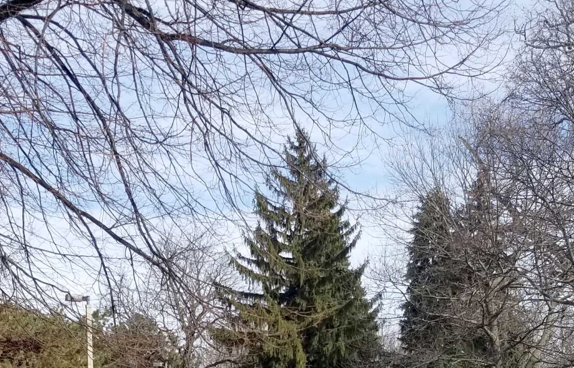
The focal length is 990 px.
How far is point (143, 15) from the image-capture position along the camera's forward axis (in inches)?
309

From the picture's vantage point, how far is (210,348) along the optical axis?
14.3 meters

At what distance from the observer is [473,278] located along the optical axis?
26.9 metres

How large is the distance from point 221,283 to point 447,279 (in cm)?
2046

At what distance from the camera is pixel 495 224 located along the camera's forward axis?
82.1 feet

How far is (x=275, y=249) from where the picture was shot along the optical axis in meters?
9.25

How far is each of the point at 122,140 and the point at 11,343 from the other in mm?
34690

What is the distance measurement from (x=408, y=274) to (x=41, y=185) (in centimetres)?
2603

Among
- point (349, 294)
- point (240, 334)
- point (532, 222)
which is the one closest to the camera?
point (240, 334)

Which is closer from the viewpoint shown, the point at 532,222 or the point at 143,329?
the point at 143,329

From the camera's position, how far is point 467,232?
2506 cm

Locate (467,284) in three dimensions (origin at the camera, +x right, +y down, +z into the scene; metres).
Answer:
(4.87, 2.72, 26.93)

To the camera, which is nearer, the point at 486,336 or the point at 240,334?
the point at 240,334

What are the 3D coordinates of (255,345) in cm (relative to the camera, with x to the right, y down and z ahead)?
(-30, 154, 939)

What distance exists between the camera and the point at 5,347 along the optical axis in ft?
132

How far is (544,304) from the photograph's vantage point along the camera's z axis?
26863 mm

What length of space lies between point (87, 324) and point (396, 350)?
3653cm

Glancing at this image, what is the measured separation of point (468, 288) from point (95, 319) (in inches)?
699

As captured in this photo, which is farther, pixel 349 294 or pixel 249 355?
pixel 349 294

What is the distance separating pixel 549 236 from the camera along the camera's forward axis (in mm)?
23001

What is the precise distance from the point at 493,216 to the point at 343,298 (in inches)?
722

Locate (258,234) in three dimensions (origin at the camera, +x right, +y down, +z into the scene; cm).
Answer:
(-24, 44, 858)

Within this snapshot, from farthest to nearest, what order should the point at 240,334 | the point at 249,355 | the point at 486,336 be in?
the point at 486,336
the point at 249,355
the point at 240,334
